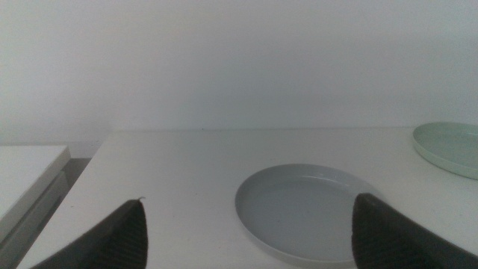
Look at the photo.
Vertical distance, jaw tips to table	18 centimeters
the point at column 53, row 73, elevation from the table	11 centimeters
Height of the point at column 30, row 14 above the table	21 centimeters
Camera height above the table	26 centimeters
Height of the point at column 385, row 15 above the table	20 centimeters
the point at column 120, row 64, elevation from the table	13 centimeters
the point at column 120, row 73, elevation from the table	11 centimeters
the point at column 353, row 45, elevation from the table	15 centimeters
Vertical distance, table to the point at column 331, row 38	17 centimeters
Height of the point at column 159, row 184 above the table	0 centimeters
